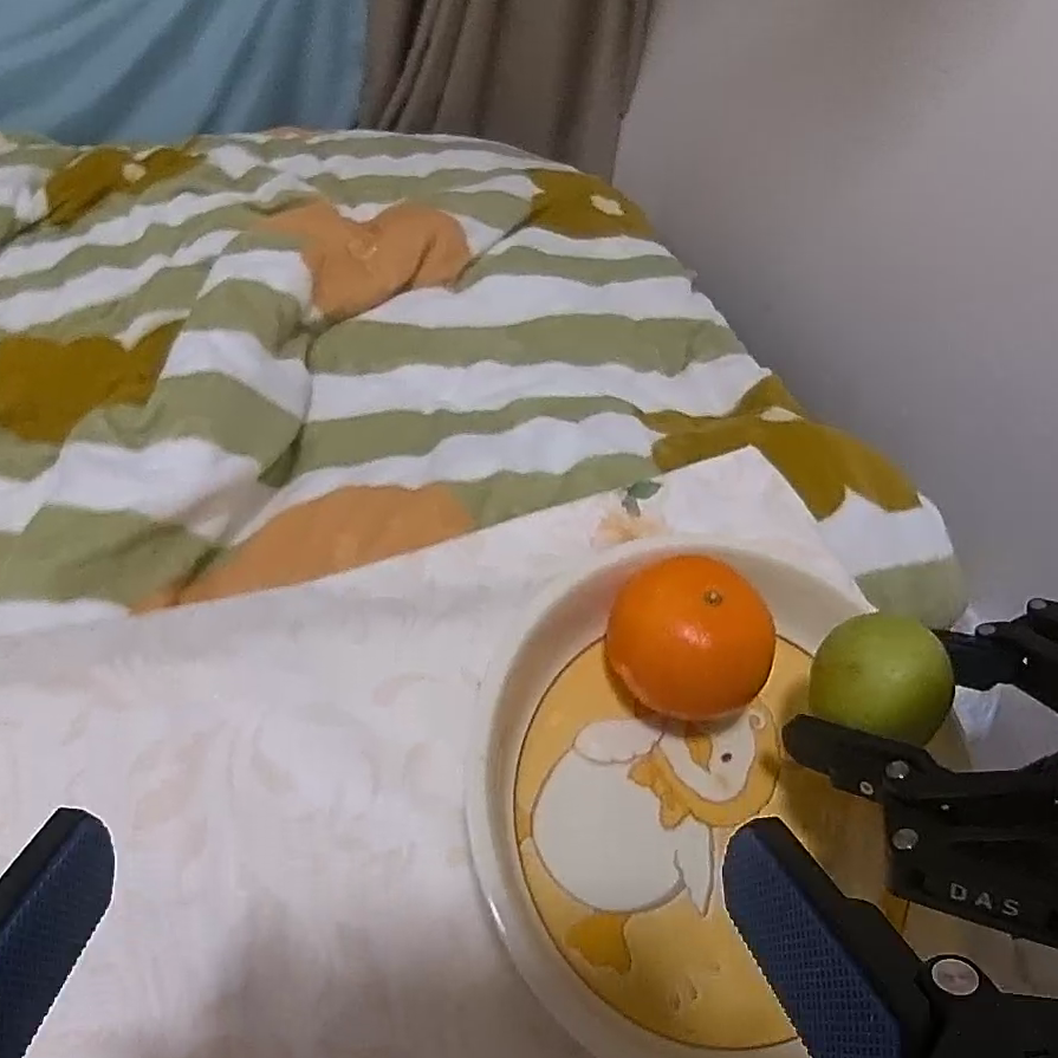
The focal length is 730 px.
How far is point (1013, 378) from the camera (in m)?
0.530
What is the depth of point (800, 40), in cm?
61.6
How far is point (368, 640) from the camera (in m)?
0.257
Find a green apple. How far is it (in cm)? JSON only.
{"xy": [883, 668], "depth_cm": 19.8}
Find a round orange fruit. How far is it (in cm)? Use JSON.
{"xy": [693, 636], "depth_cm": 21.6}
